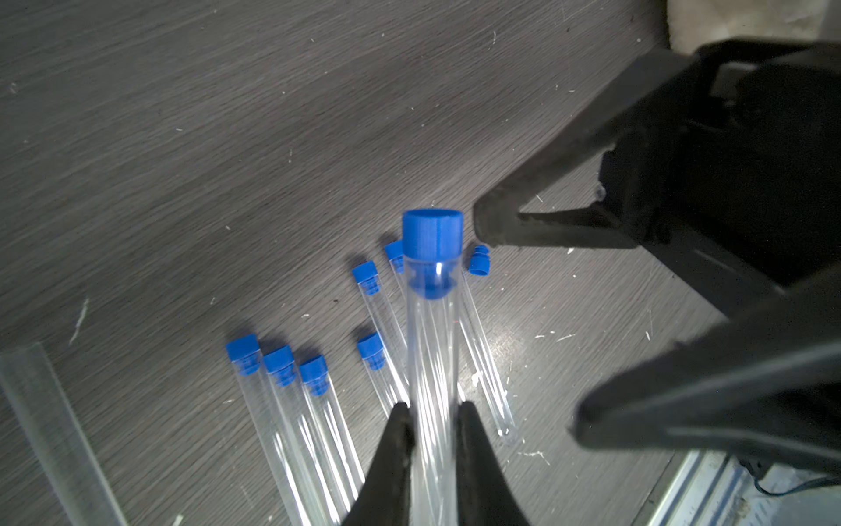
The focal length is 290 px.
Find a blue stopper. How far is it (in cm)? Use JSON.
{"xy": [366, 271], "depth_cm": 19.5}
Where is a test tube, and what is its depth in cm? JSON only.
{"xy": [433, 227], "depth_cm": 6.7}
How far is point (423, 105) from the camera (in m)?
0.236
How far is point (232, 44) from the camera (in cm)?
19.7
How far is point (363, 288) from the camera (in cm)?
20.1
